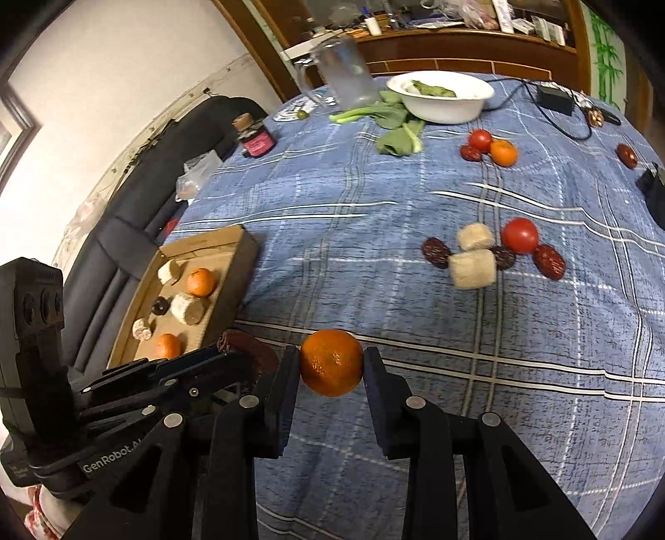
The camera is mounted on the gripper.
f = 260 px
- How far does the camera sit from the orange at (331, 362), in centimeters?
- Approximately 11.4 cm.
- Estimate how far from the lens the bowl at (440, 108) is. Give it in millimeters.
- It's about 241 mm away.
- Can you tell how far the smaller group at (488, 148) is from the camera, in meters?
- Its depth is about 0.213 m.
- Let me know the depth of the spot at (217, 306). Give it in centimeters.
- 22.3 cm from the camera.
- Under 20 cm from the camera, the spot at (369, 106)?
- nope
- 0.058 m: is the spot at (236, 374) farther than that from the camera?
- yep
